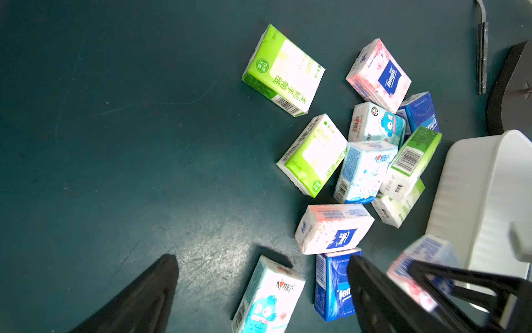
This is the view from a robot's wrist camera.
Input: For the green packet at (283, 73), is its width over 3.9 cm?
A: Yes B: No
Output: A
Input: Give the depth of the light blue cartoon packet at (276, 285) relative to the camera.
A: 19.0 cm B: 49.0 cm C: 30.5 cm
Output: A
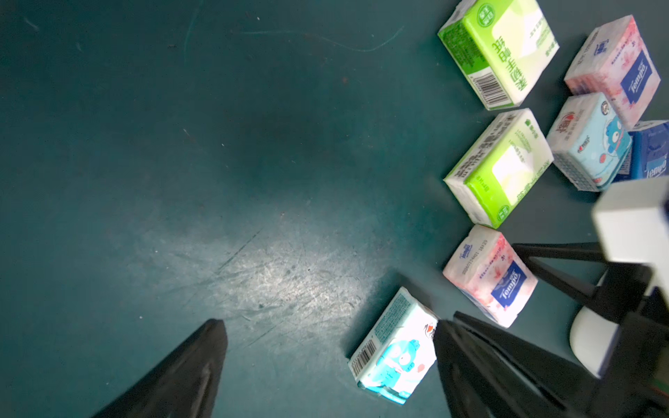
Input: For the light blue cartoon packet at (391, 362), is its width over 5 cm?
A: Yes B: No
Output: A
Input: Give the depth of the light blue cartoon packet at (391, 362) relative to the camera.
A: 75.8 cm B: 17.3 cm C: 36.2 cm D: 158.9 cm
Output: B
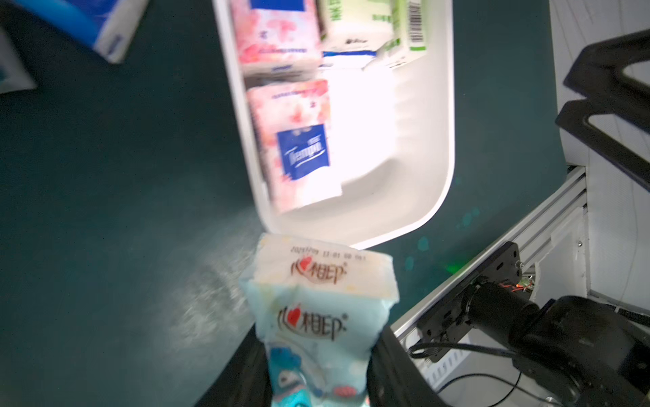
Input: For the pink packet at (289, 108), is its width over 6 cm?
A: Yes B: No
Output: B
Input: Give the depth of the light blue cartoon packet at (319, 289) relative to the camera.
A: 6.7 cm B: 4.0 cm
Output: A
